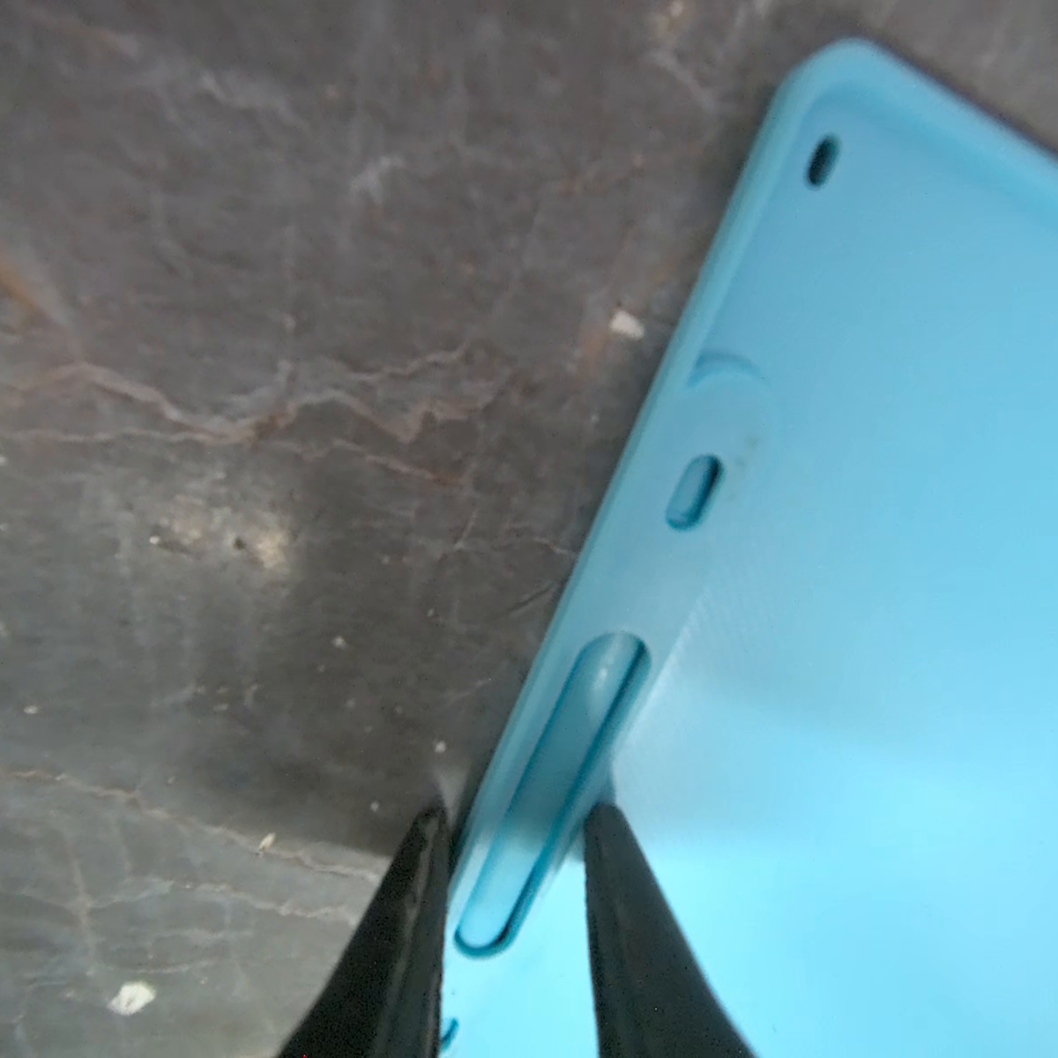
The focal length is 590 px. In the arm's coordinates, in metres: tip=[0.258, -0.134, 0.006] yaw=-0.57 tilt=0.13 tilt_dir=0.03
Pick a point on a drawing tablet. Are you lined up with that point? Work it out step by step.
Drawing tablet: pixel (986, 641)
Going straight down, the gripper lands at: (507, 851)
Offset right in the image ≈ 0.069 m
Offset up in the image ≈ 0.035 m
Image right, in the arm's axes = (cos(yaw), sin(yaw)) = (cos(-0.57), sin(-0.57)) = (0.842, -0.540)
Image up, in the arm's axes = (-sin(yaw), cos(yaw)) = (0.540, 0.842)
Move = offset right × image right + offset up × image up = 0.069 × (0.842, -0.540) + 0.035 × (0.540, 0.842) = (0.077, -0.008) m
Goal = tip + move = (0.258, -0.134) + (0.077, -0.008) = (0.335, -0.142) m
Length of the move = √(0.077² + (-0.008)²) = 0.077 m
Lined up (within 0.02 m)? 0.077 ≥ 0.02, so no
